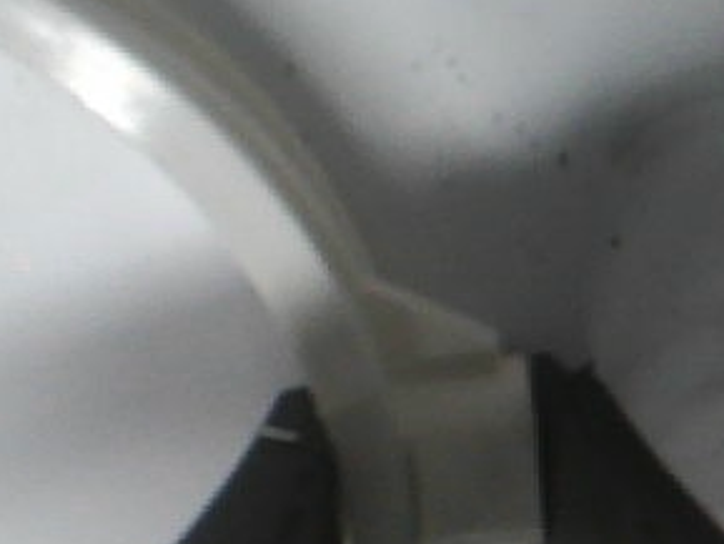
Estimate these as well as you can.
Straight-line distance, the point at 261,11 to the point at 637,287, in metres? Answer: Approximately 0.048 m
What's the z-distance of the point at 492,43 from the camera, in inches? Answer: Approximately 4.7 in
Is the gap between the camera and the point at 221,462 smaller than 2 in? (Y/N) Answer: N
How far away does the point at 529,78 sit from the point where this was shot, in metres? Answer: Approximately 0.121 m
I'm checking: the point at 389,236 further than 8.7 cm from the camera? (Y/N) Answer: Y
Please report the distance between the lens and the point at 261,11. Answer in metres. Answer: Approximately 0.121 m
